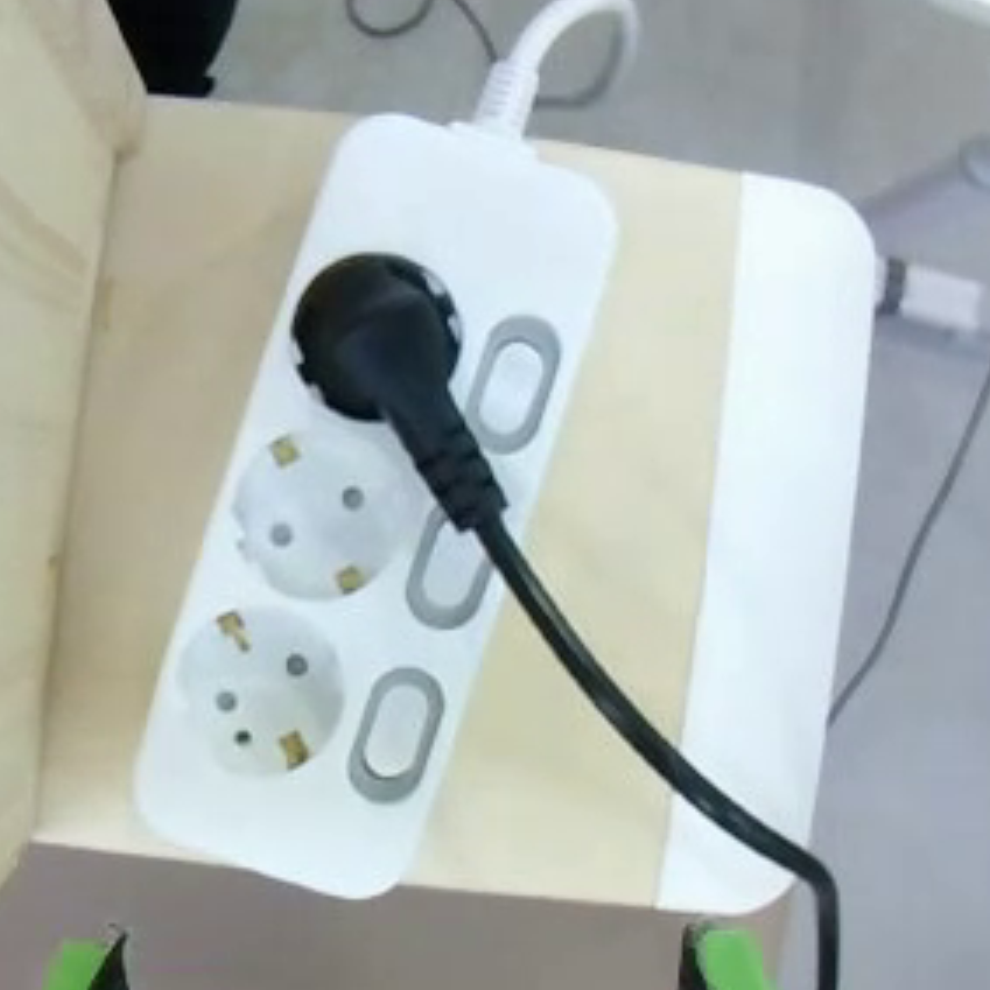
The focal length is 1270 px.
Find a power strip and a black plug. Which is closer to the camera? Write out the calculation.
Power strip: pixel (337, 617), depth: about 28.8 cm
Black plug: pixel (376, 320), depth: about 25.5 cm
Compare the depths: 25.5 < 28.8
Closer to the camera: black plug
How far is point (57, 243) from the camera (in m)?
0.266
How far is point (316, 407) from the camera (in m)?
0.285
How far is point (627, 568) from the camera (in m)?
0.330
